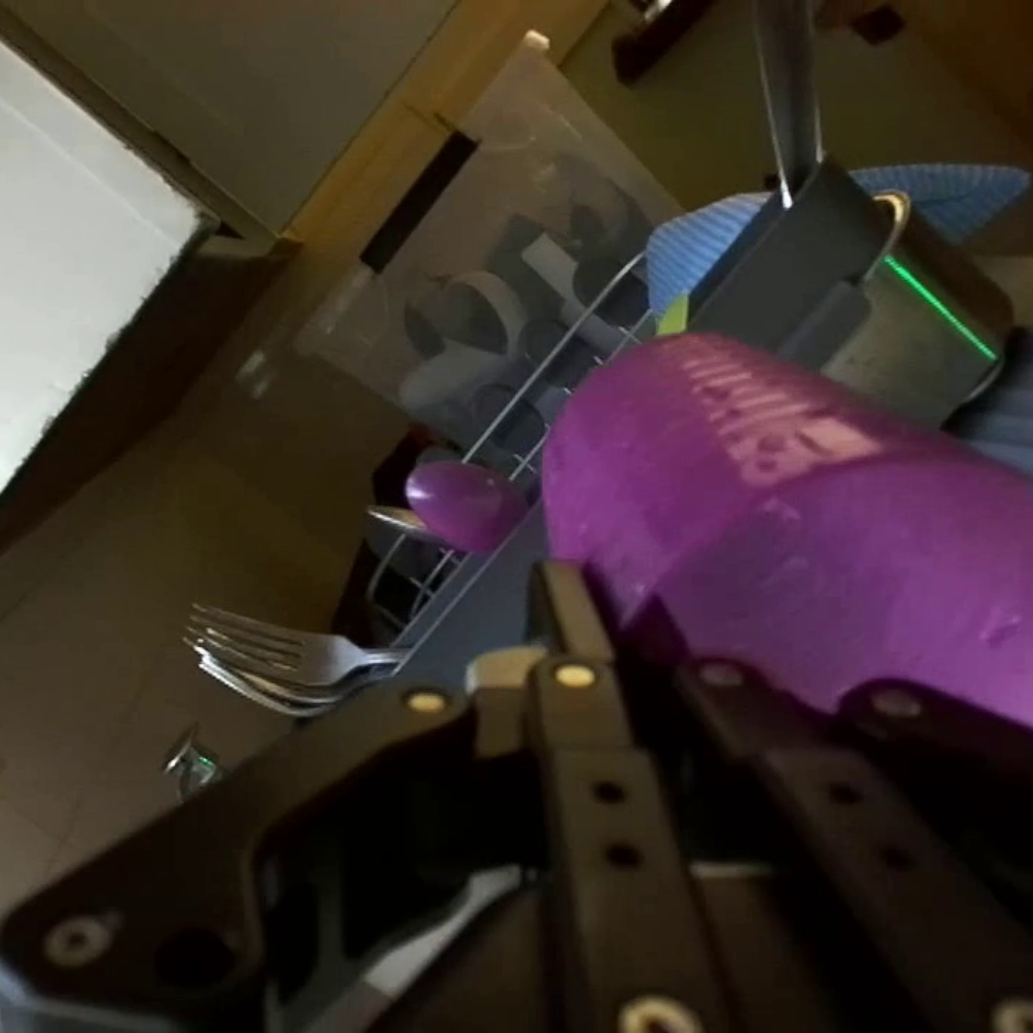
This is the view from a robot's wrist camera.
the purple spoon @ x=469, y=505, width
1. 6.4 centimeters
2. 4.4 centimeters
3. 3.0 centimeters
2
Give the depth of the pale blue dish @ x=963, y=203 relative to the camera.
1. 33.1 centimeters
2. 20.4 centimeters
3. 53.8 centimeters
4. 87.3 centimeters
3
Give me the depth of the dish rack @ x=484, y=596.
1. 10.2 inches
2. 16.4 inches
2
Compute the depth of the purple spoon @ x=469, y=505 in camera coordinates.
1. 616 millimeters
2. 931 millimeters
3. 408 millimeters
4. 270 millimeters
3
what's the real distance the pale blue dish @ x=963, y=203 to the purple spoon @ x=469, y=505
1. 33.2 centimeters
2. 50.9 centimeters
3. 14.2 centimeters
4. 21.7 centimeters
1
